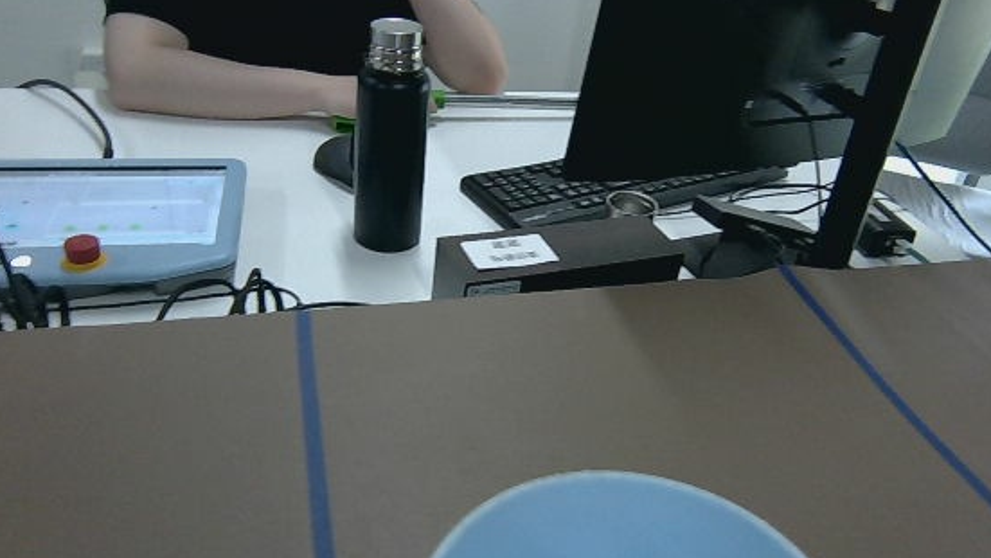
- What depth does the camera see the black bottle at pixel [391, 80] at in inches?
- 30.4 inches
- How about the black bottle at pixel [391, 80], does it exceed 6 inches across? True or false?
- false
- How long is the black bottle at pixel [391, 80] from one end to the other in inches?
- 9.1 inches
